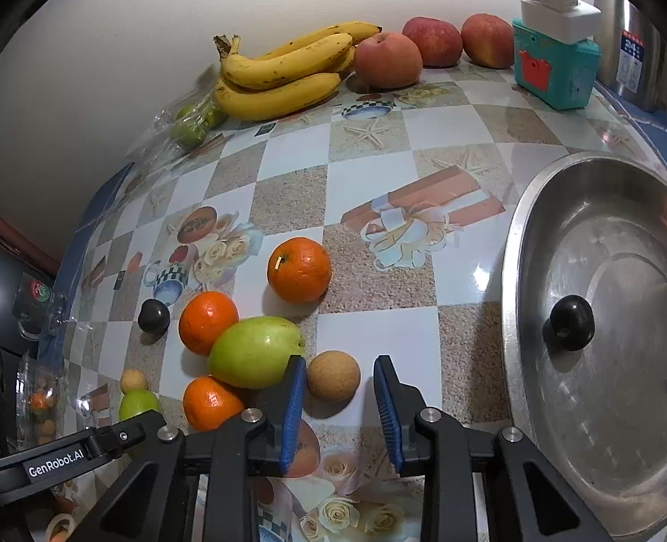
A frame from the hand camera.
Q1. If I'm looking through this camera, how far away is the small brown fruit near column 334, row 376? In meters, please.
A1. 0.119

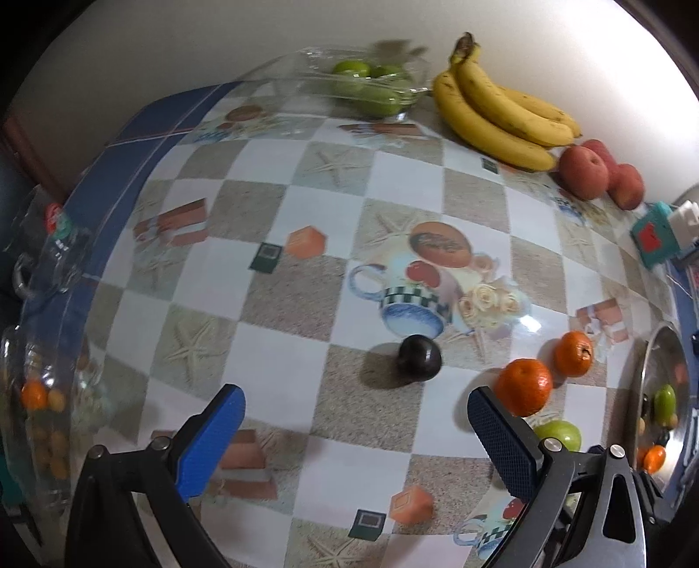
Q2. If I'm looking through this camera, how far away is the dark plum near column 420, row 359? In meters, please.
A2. 0.151

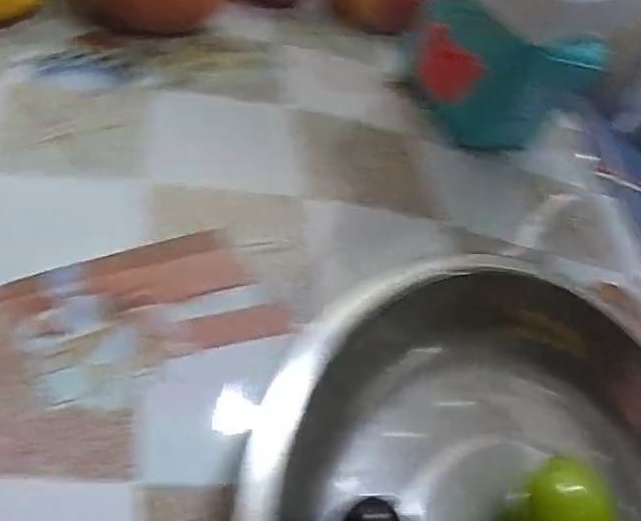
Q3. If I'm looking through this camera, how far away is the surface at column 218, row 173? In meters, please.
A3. 0.255

